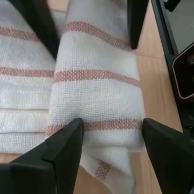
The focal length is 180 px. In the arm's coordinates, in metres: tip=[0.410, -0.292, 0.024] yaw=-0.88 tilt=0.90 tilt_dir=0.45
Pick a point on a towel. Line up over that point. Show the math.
Towel: at (95, 81)
Spot straight below the gripper: (112, 129)
Error right in the image: about -0.013 m
Error up in the image: about 0.028 m
Image right, in the arm's axes = (cos(yaw), sin(yaw)) = (cos(-0.88), sin(-0.88)) = (0.637, -0.771)
Image up, in the arm's axes = (-sin(yaw), cos(yaw)) = (0.771, 0.637)
Move = error right * image right + error up * image up = -0.013 * (0.637, -0.771) + 0.028 * (0.771, 0.637) = (0.013, 0.028) m
Target = tip + move = (0.410, -0.292) + (0.013, 0.028) = (0.423, -0.264) m
Length of the move = sqrt(0.013^2 + 0.028^2) = 0.031 m
Lined up before the move (within 0.02 m)? 0.031 >= 0.02, so no
